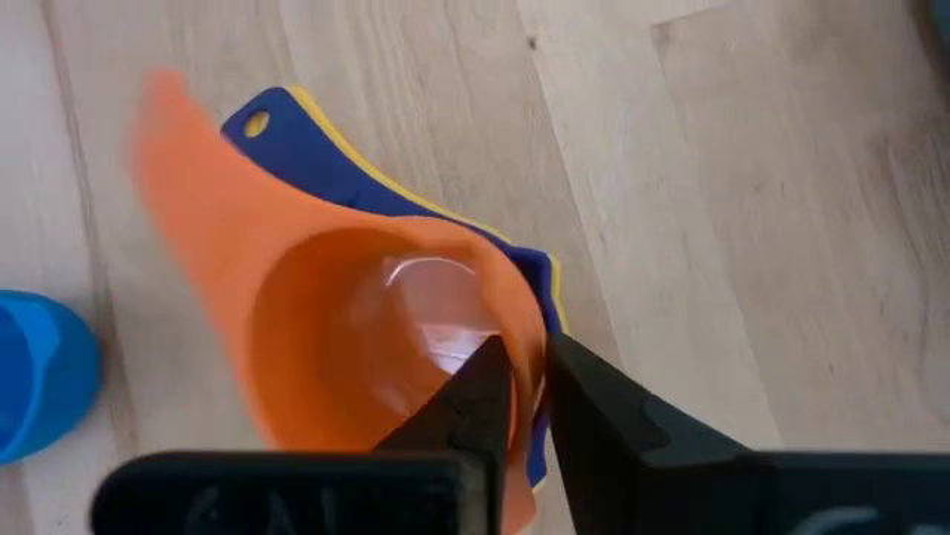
Is the light blue cup at (48, 341) inside a full-height crop that spans from the image's left edge to the gripper?
[A] no [B] yes
[B] yes
Scanning the image column by column from left to right, which do you reach first, the light blue cup at (48, 341) or the measuring cup at (354, 296)?
[A] the measuring cup [B] the light blue cup
[B] the light blue cup
